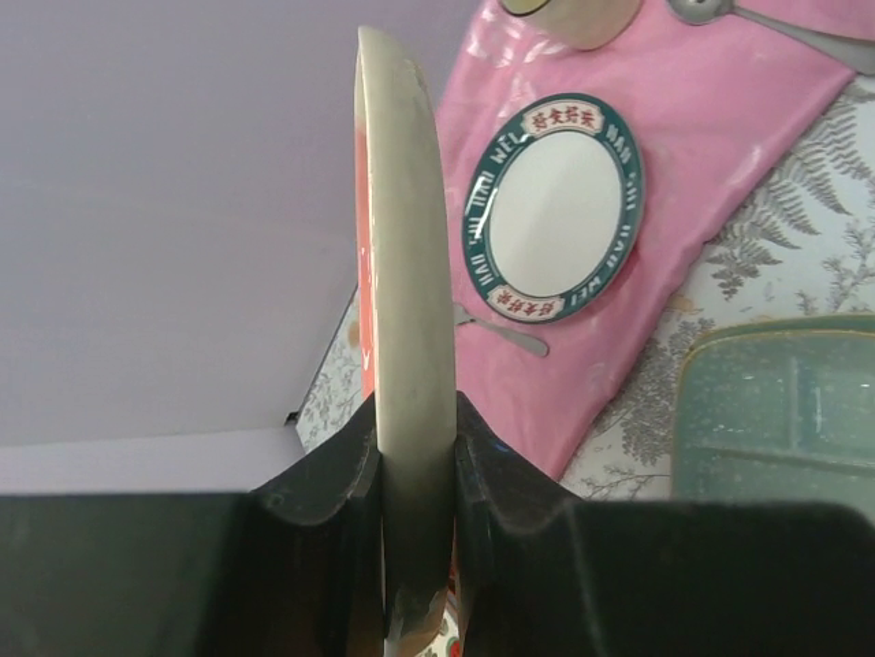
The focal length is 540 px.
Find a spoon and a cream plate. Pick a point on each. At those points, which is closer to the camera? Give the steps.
Spoon: pixel (845, 54), depth ≈ 31.5 cm
Cream plate: pixel (554, 205), depth ≈ 47.6 cm
Depths: 31.5 < 47.6
Closer to the camera: spoon
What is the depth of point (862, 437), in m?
0.286
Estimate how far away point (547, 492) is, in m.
0.078
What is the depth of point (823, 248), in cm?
32.3
